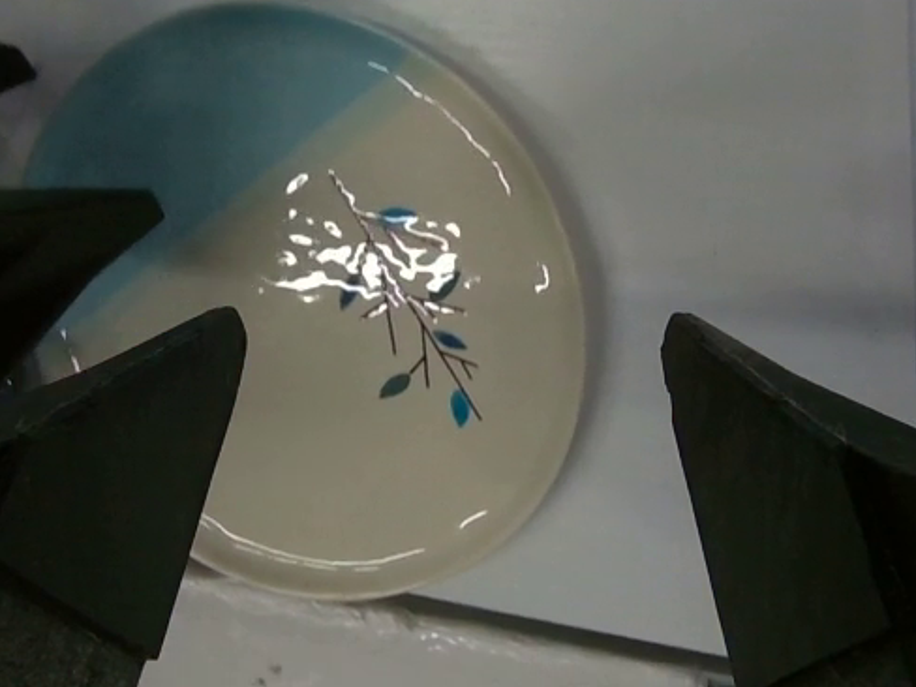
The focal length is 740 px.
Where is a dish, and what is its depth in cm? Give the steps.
Position in the image: (346, 194)
Endpoints: (114, 49), (508, 534)
Apparent size = sqrt((508 - 114)^2 + (534 - 49)^2) = 625 px
Physical size ≈ 20.6 cm
Depth = focal length * physical size / apparent size = 740 * 20.6 / 625 = 24.4 cm
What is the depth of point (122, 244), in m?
0.21
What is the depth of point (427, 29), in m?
0.22
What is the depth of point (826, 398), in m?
0.10
